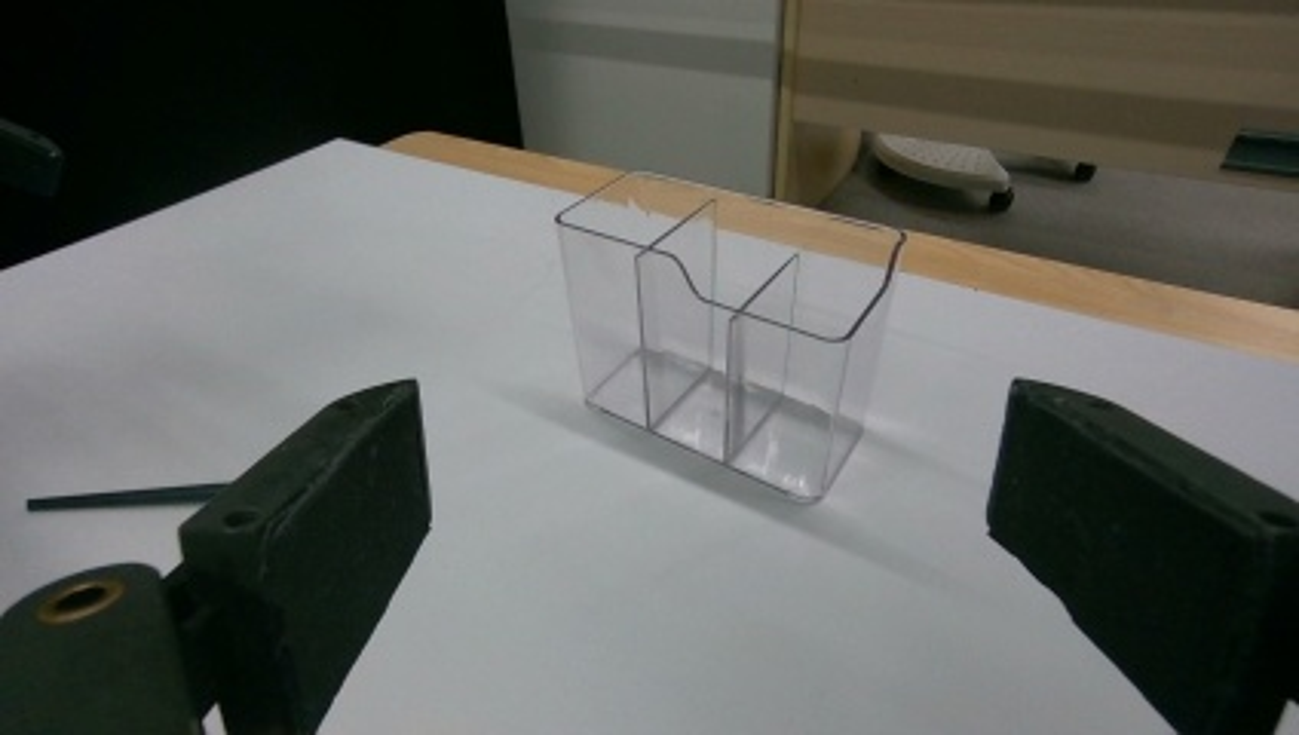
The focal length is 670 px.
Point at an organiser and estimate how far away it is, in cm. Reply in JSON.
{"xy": [727, 320], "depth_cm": 24.4}
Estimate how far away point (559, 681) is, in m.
0.223
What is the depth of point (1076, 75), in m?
1.164
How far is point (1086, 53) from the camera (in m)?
1.140
